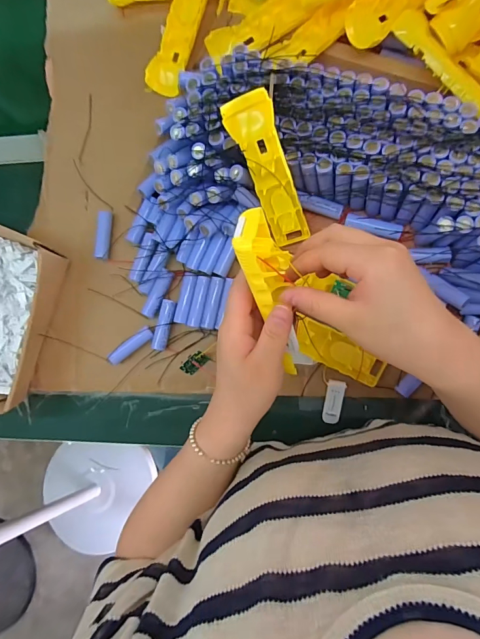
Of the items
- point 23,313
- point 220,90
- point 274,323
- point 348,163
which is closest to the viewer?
point 274,323

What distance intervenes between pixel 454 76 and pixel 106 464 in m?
1.223

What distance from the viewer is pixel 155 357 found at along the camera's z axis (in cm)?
49.4

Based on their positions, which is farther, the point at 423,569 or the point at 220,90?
the point at 220,90

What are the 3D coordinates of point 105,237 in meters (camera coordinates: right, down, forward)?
(-0.183, -0.112, 0.514)

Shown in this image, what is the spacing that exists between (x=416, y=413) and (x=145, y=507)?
0.333m

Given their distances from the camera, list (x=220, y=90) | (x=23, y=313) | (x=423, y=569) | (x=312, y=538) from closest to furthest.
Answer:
(x=423, y=569), (x=312, y=538), (x=220, y=90), (x=23, y=313)

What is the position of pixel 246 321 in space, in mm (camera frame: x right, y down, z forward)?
(5, 2, 300)

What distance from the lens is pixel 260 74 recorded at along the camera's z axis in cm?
41.7

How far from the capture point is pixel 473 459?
26.2cm

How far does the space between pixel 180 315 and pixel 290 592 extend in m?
0.330

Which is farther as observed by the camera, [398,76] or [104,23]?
[104,23]

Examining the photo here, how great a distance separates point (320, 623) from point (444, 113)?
45.4 cm

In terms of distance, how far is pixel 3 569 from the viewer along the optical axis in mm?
1224

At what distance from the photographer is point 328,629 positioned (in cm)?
18.7

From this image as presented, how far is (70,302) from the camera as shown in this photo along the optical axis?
0.522 metres

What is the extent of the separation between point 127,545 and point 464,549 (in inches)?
12.08

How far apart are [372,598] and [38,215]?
58.4 centimetres

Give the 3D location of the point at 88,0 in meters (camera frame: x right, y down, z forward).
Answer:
(-0.224, -0.474, 0.561)

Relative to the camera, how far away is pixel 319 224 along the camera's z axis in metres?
0.457

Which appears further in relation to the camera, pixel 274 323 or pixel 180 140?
pixel 180 140

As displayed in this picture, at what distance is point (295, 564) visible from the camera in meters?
0.224

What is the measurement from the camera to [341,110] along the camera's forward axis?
401mm
